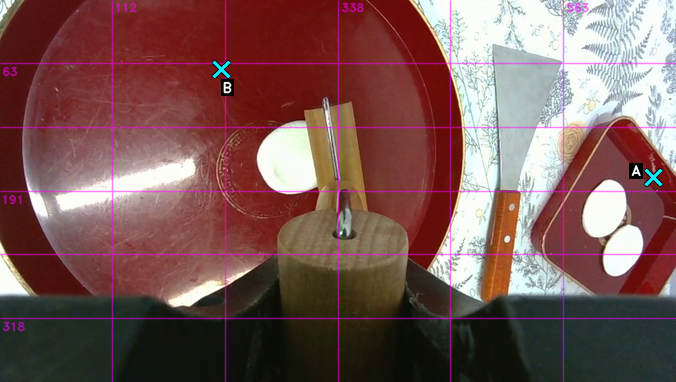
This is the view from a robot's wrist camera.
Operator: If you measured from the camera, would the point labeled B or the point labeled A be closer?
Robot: the point labeled B
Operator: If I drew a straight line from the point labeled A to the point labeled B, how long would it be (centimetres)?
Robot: approximately 48.5 centimeters
